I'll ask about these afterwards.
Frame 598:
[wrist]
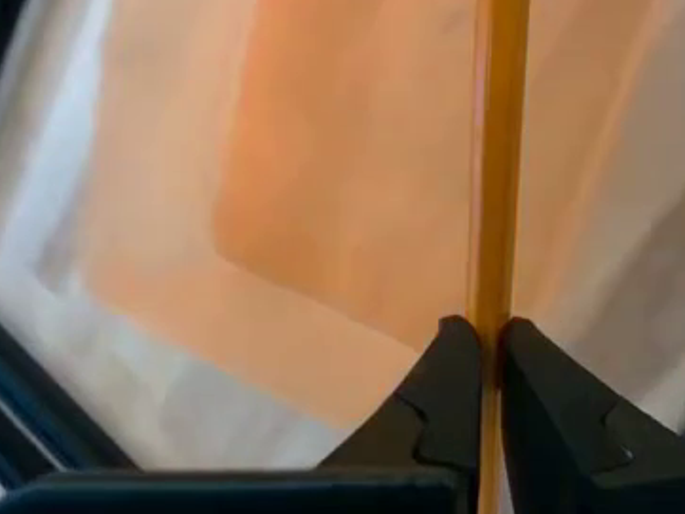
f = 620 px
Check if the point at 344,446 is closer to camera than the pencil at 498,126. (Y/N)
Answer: Y.
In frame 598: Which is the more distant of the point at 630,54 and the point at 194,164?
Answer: The point at 194,164.
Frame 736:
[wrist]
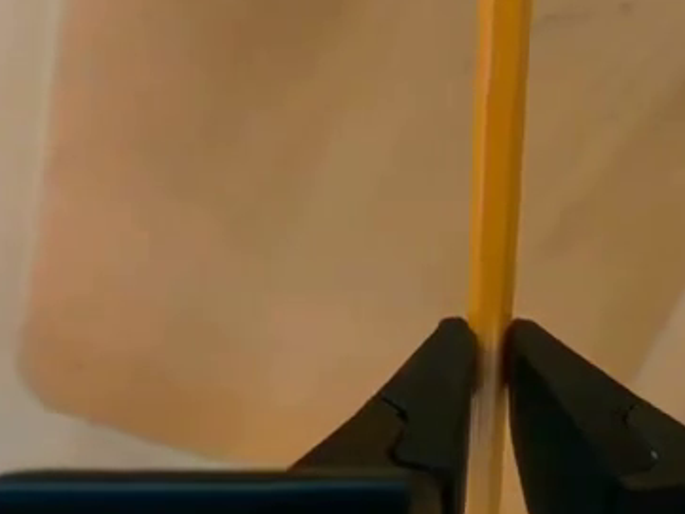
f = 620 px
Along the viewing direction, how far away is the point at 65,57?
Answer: 15.2 cm.
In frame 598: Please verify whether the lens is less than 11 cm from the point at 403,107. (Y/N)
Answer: N.
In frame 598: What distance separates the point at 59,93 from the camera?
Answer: 35.4 cm.
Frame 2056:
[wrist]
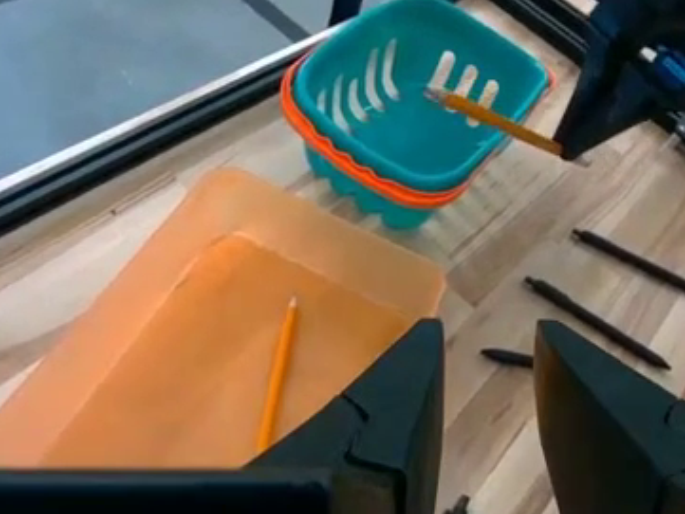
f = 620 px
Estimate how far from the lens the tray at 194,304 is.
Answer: 46.2 cm.
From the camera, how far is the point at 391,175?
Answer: 44.4 cm.
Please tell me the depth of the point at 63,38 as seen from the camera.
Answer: 180.8 cm.
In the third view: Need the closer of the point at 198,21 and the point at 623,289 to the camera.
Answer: The point at 623,289.
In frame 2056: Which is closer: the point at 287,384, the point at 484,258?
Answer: The point at 287,384.
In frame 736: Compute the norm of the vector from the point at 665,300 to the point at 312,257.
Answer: 9.4 cm.
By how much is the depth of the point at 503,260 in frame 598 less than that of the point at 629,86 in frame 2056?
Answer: 21.1 cm.
